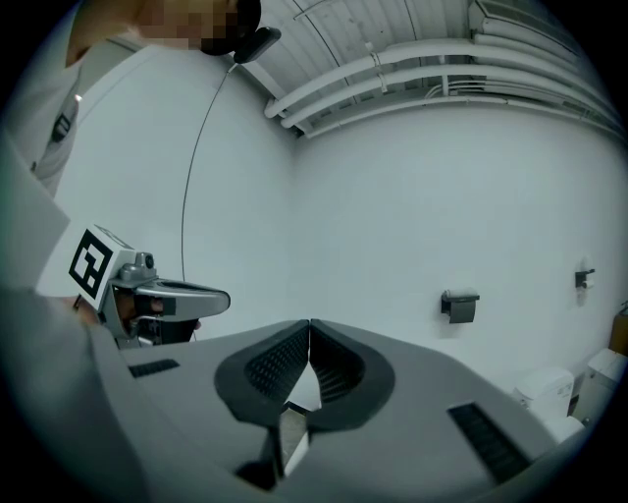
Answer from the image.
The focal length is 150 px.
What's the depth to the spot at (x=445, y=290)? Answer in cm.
About 59.4 centimetres from the camera.
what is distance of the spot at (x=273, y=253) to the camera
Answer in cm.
I'd estimate 104.9 centimetres.
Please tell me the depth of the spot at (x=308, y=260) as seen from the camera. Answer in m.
The spot at (x=308, y=260) sits about 1.081 metres away.
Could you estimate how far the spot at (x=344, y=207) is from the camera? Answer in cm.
Its depth is about 100.3 centimetres.
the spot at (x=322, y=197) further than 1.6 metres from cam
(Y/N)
N.
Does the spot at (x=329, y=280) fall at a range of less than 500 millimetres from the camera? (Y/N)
N.
